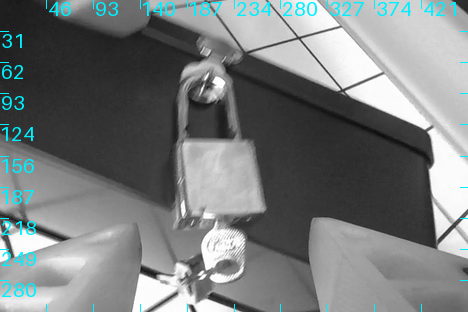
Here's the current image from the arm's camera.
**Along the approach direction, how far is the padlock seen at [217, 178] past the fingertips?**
0.018 m.

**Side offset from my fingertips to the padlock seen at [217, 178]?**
Left: 0.002 m.

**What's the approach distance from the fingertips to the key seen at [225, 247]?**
0.007 m.

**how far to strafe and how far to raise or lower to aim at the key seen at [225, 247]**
Right: 0.001 m and down: 0.012 m.

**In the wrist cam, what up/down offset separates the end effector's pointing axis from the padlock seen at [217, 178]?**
Up: 0.007 m.

